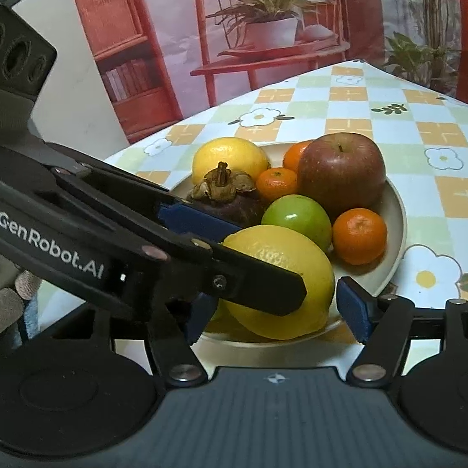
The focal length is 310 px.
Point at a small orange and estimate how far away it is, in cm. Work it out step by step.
Position in the image: (358, 231)
Edges: (359, 208), (359, 264)
Apparent size = 264 − 208 = 56 px
Actual size ≈ 3.5 cm
Distance = focal length × actual size / apparent size = 310 × 3.5 / 56 = 19.4 cm
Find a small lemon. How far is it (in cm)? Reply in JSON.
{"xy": [279, 246], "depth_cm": 13.9}
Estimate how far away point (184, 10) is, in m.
0.68
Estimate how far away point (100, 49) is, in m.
0.70
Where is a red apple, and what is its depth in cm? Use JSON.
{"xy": [342, 169], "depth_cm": 19.3}
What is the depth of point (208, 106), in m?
0.88
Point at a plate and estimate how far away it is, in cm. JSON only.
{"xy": [375, 274], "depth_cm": 18.0}
